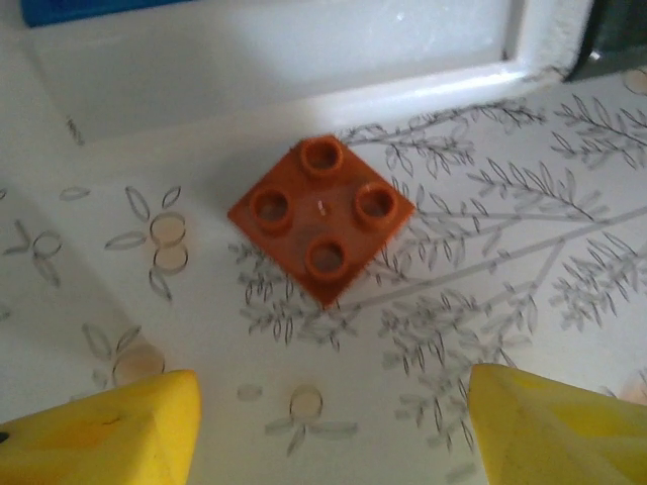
**Question:** How far does the camera sit from the diamond-turned brown-orange lego seen at column 321, row 216?
**Answer:** 8.7 cm

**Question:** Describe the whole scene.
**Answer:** A brown-orange toy brick with four studs sits on a pale surface printed with leafy branches and small round shapes. Two yellow gripper fingers reach in from the bottom corners. A white object with a raised edge runs along the top, with part of something blue at the top left and something dark at the top right.

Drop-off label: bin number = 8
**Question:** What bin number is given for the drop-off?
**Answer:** Bin number 8

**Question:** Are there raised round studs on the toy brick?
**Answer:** Yes, the brick has raised round studs on top.

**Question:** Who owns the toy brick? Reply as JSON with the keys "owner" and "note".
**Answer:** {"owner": null, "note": "The photo can't show who owns the brick."}

**Question:** What depth does the camera see the point at column 592, row 238 at?
**Answer:** 11.3 cm

